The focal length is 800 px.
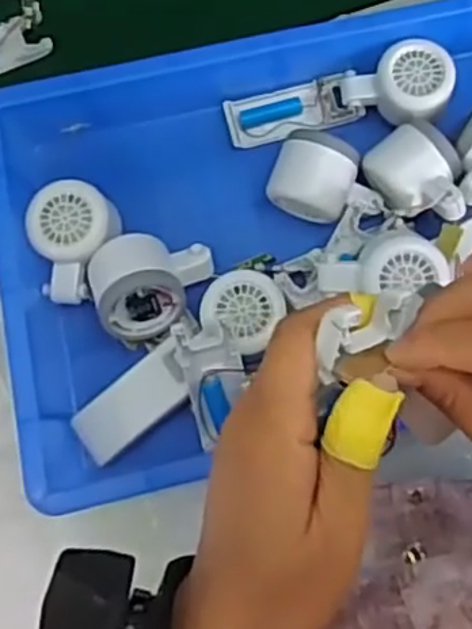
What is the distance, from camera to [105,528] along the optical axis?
0.610m

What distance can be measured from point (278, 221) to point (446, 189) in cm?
12.8

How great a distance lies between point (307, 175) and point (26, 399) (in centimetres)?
23.6

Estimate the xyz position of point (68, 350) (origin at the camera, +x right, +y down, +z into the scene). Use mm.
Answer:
(-119, 23, 604)

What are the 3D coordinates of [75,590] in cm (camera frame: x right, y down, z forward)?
(-5.4, 9.3, 30.2)

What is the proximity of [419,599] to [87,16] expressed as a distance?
0.678 metres

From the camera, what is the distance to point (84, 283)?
0.578 m

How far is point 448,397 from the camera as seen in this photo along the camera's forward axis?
1.008 ft

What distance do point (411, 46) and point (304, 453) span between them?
374 millimetres

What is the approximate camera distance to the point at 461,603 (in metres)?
0.334

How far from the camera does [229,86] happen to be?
605 mm

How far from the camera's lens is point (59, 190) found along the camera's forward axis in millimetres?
566

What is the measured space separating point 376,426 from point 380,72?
0.356 meters

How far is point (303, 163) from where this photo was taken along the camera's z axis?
560 millimetres

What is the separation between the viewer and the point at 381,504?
49.5 cm

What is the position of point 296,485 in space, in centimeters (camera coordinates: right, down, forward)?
(2.2, 5.8, 28.9)

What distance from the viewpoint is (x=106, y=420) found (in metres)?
0.568

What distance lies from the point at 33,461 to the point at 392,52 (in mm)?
368
